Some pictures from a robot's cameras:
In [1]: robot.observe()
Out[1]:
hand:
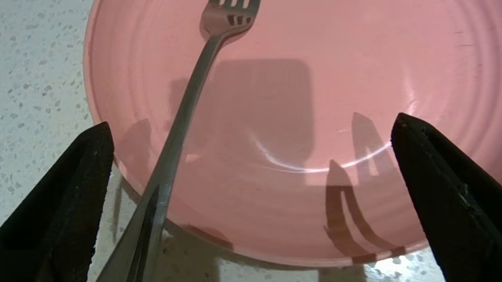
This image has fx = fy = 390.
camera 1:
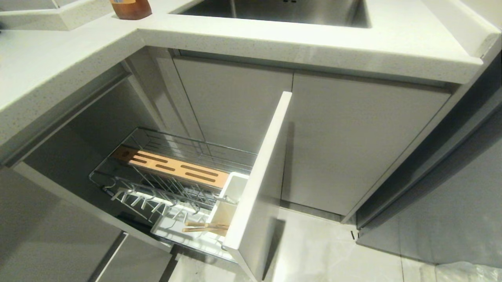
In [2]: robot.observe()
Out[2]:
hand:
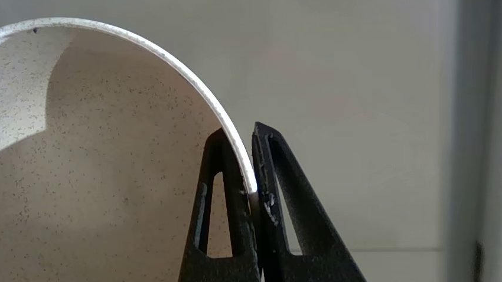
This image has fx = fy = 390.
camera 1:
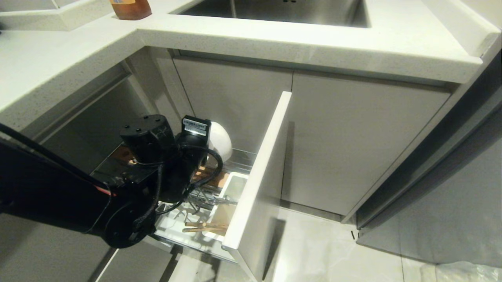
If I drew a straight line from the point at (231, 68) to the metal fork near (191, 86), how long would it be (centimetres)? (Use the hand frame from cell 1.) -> 2.2
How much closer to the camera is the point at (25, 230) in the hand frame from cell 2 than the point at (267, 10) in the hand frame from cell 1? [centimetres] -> 3.4
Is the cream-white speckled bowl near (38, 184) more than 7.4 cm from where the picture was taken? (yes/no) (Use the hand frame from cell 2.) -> yes
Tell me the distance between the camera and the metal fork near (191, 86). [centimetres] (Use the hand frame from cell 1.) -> 18.8
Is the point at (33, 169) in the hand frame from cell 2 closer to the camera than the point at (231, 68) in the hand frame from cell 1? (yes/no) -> yes
